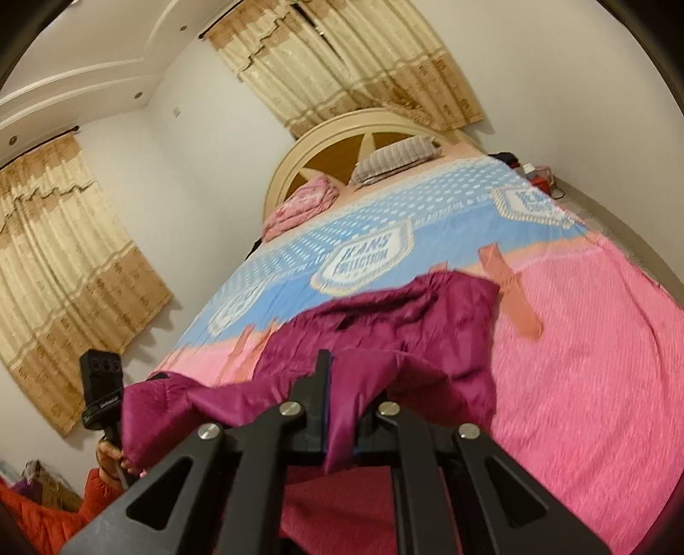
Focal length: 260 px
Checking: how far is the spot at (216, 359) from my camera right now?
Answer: 0.701 m
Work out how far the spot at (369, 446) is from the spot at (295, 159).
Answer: 2.126 m
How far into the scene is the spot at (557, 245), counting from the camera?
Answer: 0.347 m
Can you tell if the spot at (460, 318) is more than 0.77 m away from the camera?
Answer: no
